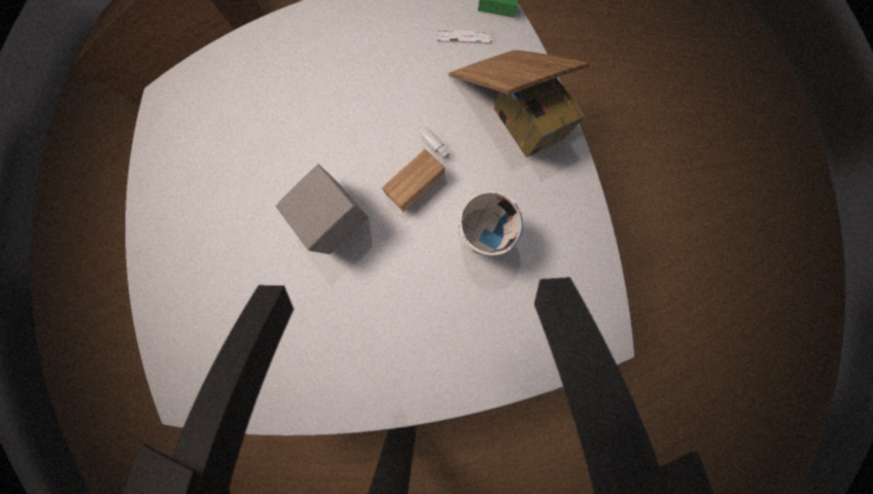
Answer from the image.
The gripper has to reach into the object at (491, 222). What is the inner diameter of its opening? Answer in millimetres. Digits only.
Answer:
54
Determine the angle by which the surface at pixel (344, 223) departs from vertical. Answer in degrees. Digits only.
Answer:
1
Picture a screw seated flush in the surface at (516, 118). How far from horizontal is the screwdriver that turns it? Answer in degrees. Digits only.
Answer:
0
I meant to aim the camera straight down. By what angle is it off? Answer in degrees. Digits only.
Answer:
5
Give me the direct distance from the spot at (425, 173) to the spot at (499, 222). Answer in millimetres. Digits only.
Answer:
95
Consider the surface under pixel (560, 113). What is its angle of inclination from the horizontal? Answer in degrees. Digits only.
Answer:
0
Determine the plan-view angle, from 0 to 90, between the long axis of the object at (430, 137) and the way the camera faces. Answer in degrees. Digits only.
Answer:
39
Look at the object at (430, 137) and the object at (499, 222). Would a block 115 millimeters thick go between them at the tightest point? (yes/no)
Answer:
no
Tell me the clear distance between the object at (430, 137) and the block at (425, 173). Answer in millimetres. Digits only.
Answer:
10
